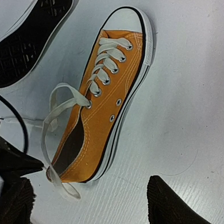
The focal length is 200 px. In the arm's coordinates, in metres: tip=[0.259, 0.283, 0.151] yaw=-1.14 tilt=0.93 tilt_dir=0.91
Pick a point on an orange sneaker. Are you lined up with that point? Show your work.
Orange sneaker: at (111, 92)
Going straight down, the gripper lands at: (159, 163)
Gap right in the image ≈ -0.036 m
Gap up in the image ≈ 0.082 m
Image right, in the arm's axes = (cos(yaw), sin(yaw)) = (cos(-1.14), sin(-1.14)) = (0.418, -0.909)
Image up, in the arm's axes = (-sin(yaw), cos(yaw)) = (0.909, 0.418)
Move = gap right × image right + gap up × image up = -0.036 × (0.418, -0.909) + 0.082 × (0.909, 0.418) = (0.059, 0.067) m
Goal = tip + move = (0.259, 0.283) + (0.059, 0.067) = (0.318, 0.350) m
Distance to move = √(0.059² + 0.067²) = 0.089 m
Lined up (within 0.02 m)? 0.089 ≥ 0.02, so no
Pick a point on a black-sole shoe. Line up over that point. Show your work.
Black-sole shoe: at (28, 43)
Going straight down, the gripper lands at: (159, 163)
Gap right in the image ≈ -0.204 m
Gap up in the image ≈ 0.208 m
Image right, in the arm's axes = (cos(yaw), sin(yaw)) = (cos(-1.14), sin(-1.14)) = (0.418, -0.909)
Image up, in the arm's axes = (-sin(yaw), cos(yaw)) = (0.909, 0.418)
Move = gap right × image right + gap up × image up = -0.204 × (0.418, -0.909) + 0.208 × (0.909, 0.418) = (0.104, 0.272) m
Goal = tip + move = (0.259, 0.283) + (0.104, 0.272) = (0.363, 0.555) m
Distance to move = √(0.104² + 0.272²) = 0.291 m
Already lined up (within 0.02 m)? 0.291 ≥ 0.02, so no
